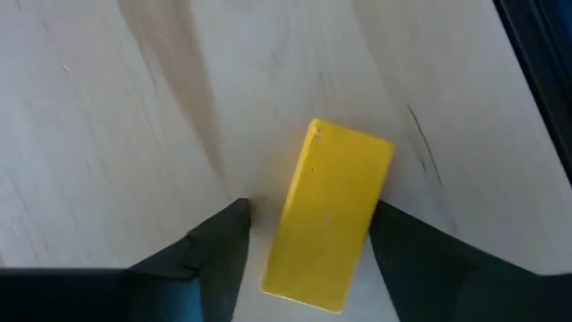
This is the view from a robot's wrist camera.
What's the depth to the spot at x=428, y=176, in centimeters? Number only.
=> 10.5
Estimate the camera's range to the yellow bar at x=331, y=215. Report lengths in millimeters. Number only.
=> 91
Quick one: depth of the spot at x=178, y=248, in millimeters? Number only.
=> 67
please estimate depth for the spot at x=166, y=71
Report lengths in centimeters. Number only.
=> 10.5
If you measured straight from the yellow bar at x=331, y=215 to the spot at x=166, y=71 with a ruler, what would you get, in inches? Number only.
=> 3.1
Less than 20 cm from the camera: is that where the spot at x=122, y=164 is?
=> yes
